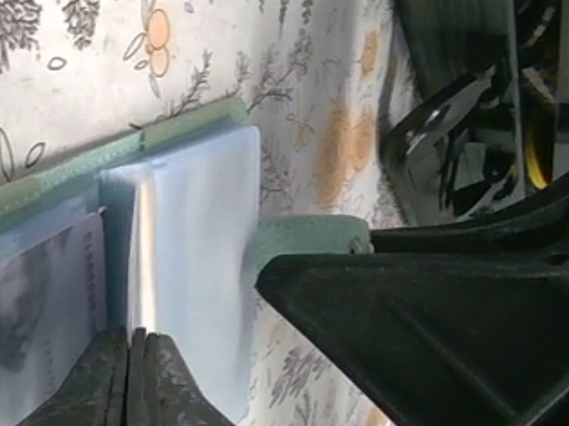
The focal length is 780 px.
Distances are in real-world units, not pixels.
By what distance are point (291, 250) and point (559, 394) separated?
0.085 metres

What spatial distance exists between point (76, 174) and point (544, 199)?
165mm

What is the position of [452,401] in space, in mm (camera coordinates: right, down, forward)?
(45, 53, 225)

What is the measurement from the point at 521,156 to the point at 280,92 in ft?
0.835

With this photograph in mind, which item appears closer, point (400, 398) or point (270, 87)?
point (400, 398)

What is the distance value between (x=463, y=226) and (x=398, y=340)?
59 mm

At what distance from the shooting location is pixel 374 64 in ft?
1.206

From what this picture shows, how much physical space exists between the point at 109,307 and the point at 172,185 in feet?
0.108

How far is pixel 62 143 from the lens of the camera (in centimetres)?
16.2

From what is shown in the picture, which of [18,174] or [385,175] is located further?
[385,175]

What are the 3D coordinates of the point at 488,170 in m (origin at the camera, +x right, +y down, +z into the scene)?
(0.114, -0.024, 0.479)

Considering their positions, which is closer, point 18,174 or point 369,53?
point 18,174

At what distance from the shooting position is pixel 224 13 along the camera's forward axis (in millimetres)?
223

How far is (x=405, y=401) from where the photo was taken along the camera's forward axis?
0.227 meters

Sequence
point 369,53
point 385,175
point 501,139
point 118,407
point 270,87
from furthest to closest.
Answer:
point 501,139
point 385,175
point 369,53
point 270,87
point 118,407

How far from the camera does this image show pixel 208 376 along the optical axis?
0.221 m

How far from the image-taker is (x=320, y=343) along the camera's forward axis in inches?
9.07

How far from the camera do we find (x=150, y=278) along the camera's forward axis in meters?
0.182

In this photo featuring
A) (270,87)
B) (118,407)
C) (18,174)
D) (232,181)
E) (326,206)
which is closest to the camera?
(118,407)

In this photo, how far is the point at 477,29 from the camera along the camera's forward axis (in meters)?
0.372

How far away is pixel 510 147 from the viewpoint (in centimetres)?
47.1

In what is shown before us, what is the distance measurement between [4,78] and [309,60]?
0.165m

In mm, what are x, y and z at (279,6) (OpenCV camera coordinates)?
(-3, -67, 259)
